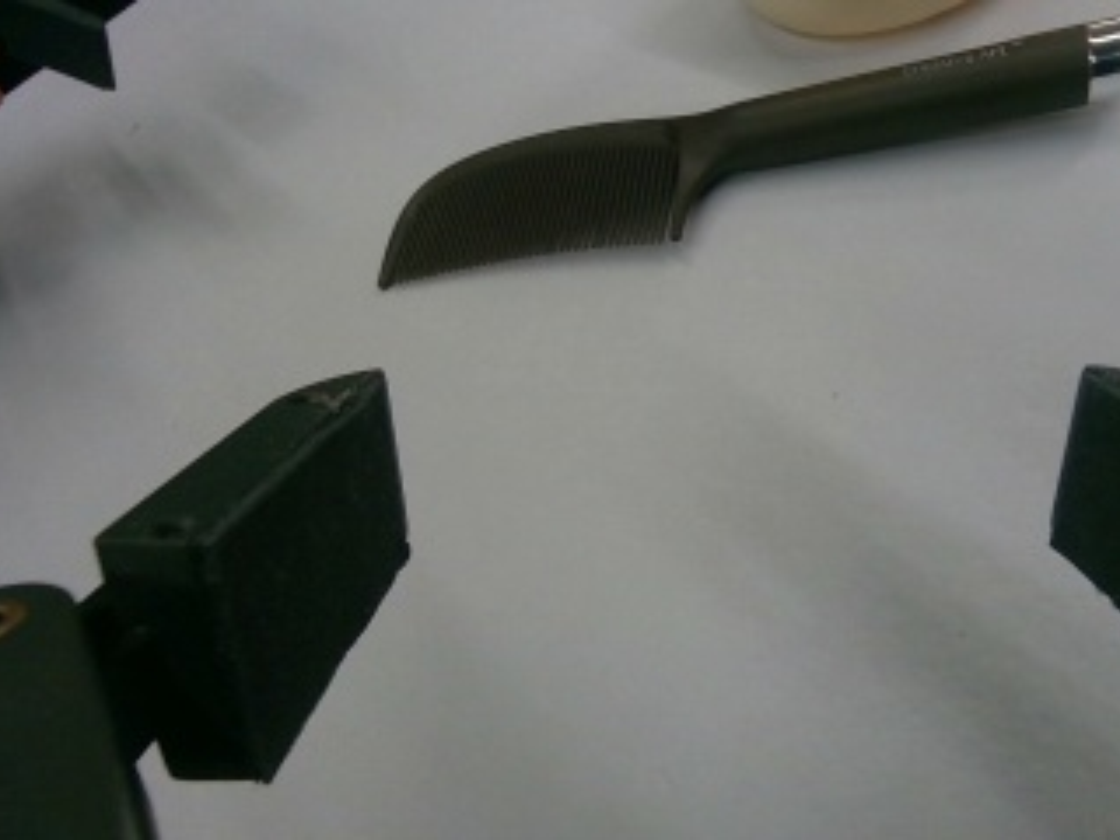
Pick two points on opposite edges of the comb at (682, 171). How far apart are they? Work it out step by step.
Physical size ~ 20.8 cm
Edges: (393, 231), (1089, 89)
Size in the image = sqrt((1089 - 393)**2 + (231 - 89)**2) = 710 px
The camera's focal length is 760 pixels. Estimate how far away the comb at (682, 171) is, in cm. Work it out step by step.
Depth = focal length * physical size / size in the image = 760 * 20.8 / 710 = 22.3 cm
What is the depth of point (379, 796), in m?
0.16
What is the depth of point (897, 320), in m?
0.18
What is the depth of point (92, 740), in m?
0.05
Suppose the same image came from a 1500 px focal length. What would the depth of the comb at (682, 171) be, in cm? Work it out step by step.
Depth = focal length * physical size / size in the image = 1500 * 20.8 / 710 = 43.9 cm
